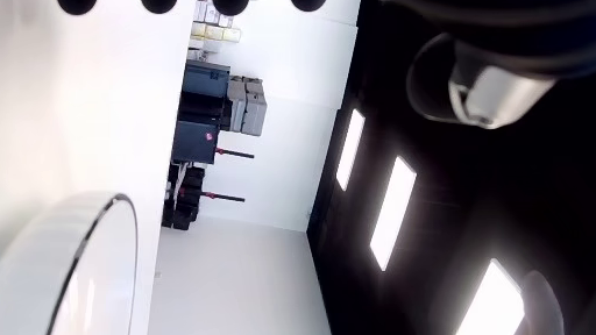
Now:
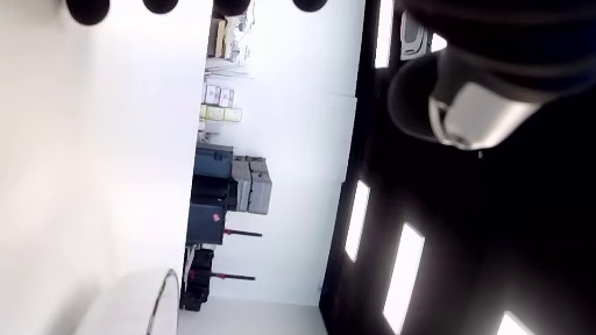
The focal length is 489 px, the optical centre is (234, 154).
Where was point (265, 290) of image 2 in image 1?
[254, 212]
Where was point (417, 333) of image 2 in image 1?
[403, 270]
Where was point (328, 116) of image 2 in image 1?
[328, 43]
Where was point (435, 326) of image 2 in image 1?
[421, 265]
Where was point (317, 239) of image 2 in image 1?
[308, 164]
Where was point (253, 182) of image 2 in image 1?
[248, 102]
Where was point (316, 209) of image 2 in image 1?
[309, 135]
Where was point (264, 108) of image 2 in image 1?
[264, 30]
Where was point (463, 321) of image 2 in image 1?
[449, 264]
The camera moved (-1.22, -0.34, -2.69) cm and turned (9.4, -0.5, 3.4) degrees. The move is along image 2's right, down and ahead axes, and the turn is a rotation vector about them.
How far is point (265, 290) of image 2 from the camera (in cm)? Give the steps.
In image 1: (254, 212)
Lens distortion: small
With the camera's turn undone = (254, 212) rotated by (-9.4, 0.5, -3.4) degrees = (265, 294)
Parallax in y = 294 - 290 = 4 px, too small to triangulate
Depth ≈ 456.3 cm
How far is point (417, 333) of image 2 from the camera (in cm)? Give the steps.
In image 1: (403, 270)
Lens distortion: too large to triangulate
Depth ≈ 264.6 cm
